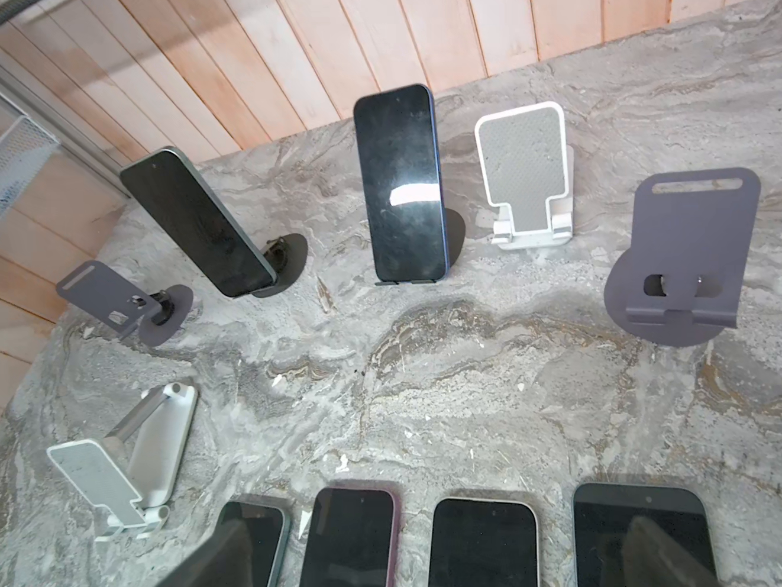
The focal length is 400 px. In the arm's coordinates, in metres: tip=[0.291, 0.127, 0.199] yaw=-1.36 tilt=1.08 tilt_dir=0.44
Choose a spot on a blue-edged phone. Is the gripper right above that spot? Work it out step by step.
Blue-edged phone: pixel (402, 182)
Spot straight below the gripper: (548, 568)
Gap right in the picture ≈ -0.067 m
Gap up in the picture ≈ 0.259 m
Picture right, in the arm's axes = (cos(yaw), sin(yaw)) = (cos(-1.36), sin(-1.36)) = (0.209, -0.978)
Picture up, in the arm's axes = (-sin(yaw), cos(yaw)) = (0.978, 0.209)
Move = gap right · picture right + gap up · picture up = -0.067 · (0.209, -0.978) + 0.259 · (0.978, 0.209) = (0.239, 0.120) m
Goal = tip + move = (0.291, 0.127) + (0.239, 0.120) = (0.530, 0.247) m
Length of the move = √(0.239² + 0.120²) = 0.267 m
Lined up (within 0.02 m)? 0.267 ≥ 0.02, so no
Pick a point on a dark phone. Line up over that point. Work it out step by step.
Dark phone: pixel (195, 222)
Spot straight below the gripper: (548, 568)
Gap right in the picture ≈ -0.269 m
Gap up in the picture ≈ 0.264 m
Picture right, in the arm's axes = (cos(yaw), sin(yaw)) = (cos(-1.36), sin(-1.36)) = (0.209, -0.978)
Picture up, in the arm's axes = (-sin(yaw), cos(yaw)) = (0.978, 0.209)
Move = gap right · picture right + gap up · picture up = -0.269 · (0.209, -0.978) + 0.264 · (0.978, 0.209) = (0.202, 0.318) m
Goal = tip + move = (0.291, 0.127) + (0.202, 0.318) = (0.493, 0.445) m
Length of the move = √(0.202² + 0.318²) = 0.377 m
Already lined up (within 0.02 m)? 0.377 ≥ 0.02, so no
